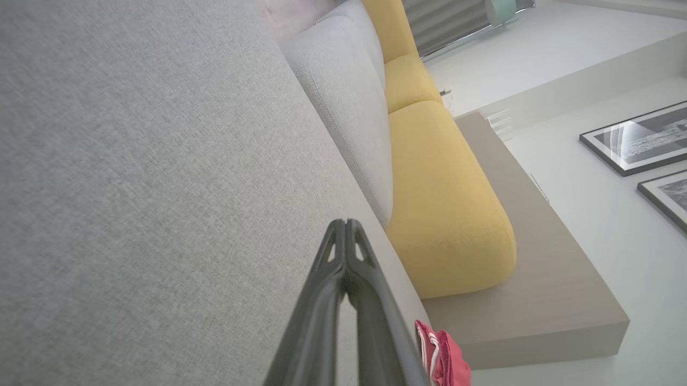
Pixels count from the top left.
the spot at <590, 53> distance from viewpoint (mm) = 1700
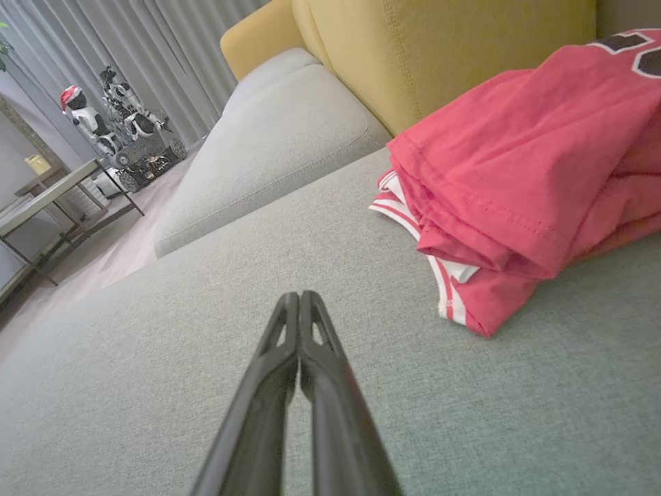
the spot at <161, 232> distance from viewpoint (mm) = 723
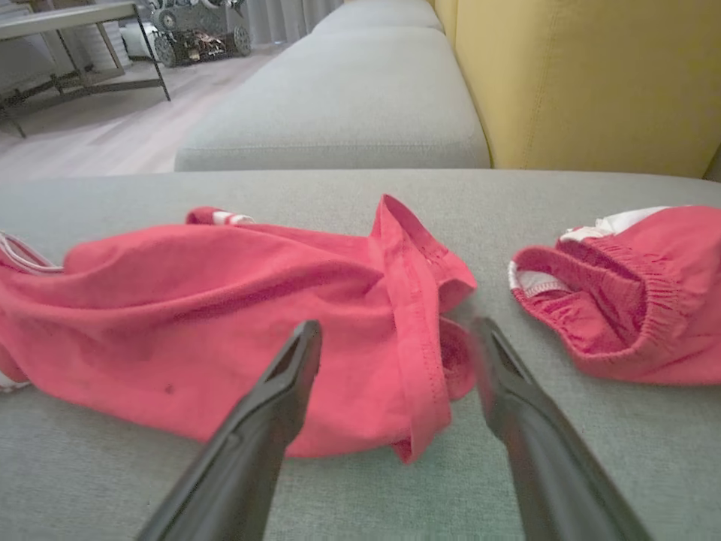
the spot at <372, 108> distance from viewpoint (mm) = 680
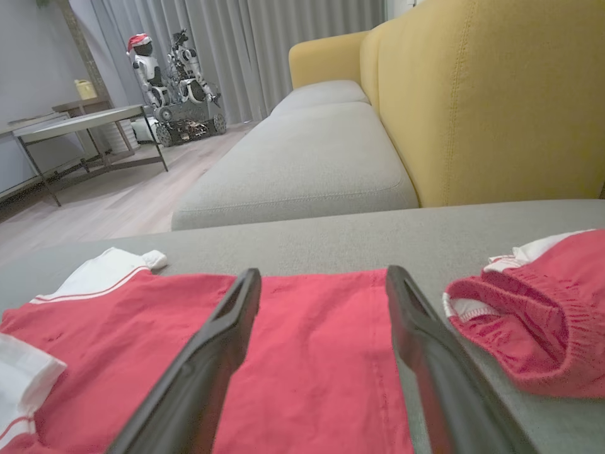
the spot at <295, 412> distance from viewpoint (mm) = 196
